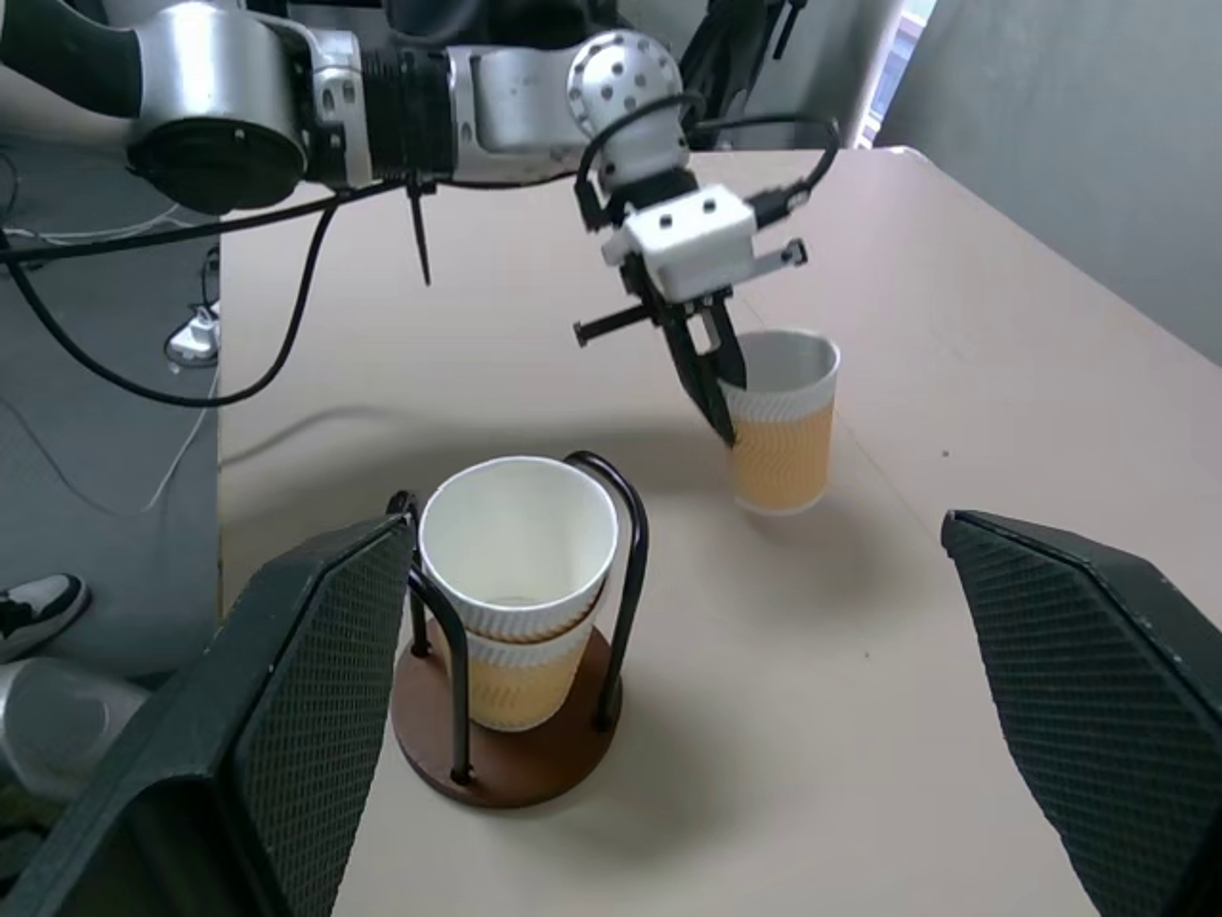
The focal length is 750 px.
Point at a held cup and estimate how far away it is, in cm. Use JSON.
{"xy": [781, 419], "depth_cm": 38.0}
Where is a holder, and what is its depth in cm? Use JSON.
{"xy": [520, 768], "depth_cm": 31.8}
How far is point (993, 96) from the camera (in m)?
1.035
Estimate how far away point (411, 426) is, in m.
0.465
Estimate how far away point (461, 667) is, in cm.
25.6
